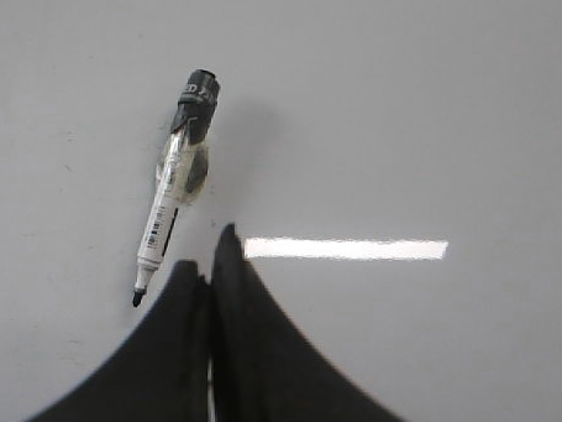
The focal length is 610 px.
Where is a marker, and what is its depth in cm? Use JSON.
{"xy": [171, 192], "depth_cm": 34.0}
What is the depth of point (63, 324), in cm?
34.7
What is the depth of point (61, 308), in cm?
34.9
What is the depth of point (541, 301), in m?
0.350
